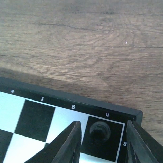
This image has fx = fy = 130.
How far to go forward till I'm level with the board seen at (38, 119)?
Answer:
About 23 millimetres, forward only.
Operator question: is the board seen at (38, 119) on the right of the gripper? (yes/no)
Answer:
no
